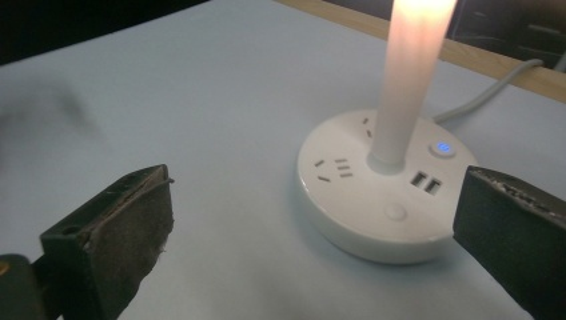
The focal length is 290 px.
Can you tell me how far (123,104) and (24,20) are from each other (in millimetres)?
263

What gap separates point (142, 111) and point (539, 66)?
45.2 cm

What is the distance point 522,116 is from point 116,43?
0.496 meters

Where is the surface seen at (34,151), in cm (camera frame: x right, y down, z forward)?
(-22.9, -0.8, 26.5)

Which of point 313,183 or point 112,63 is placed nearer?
point 313,183

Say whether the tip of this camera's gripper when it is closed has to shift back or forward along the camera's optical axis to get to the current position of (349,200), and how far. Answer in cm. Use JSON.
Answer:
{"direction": "forward", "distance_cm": 5.8}

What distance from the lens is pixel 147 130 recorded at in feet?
0.904

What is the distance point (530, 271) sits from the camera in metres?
0.066

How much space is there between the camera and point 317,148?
0.662 feet

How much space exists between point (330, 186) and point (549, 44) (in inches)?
68.78

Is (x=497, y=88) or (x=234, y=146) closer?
(x=234, y=146)

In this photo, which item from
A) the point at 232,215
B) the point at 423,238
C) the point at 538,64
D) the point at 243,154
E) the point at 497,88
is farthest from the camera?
the point at 538,64

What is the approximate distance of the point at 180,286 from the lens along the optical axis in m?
0.172

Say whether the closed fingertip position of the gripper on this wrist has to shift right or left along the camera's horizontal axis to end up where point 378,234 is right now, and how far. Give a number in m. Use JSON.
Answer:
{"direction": "right", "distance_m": 0.043}

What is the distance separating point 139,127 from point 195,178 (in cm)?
9.7

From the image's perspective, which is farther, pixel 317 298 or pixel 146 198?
pixel 317 298

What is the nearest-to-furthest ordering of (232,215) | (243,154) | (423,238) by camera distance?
(423,238) < (232,215) < (243,154)

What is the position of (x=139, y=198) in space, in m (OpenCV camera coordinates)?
(-0.036, 0.010, 0.072)

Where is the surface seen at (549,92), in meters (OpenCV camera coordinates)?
(0.285, -0.072, 0.308)

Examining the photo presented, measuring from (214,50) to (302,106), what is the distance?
172 millimetres

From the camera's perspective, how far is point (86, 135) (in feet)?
0.907

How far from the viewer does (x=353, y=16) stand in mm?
434

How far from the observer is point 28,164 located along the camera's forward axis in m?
0.253

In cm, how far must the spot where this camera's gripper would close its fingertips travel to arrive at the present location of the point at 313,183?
7.0

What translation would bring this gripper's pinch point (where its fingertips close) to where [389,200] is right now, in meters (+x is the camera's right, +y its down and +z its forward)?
(0.053, 0.017, 0.056)

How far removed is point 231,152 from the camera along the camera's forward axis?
24.6 centimetres

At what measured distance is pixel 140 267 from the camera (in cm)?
7.2
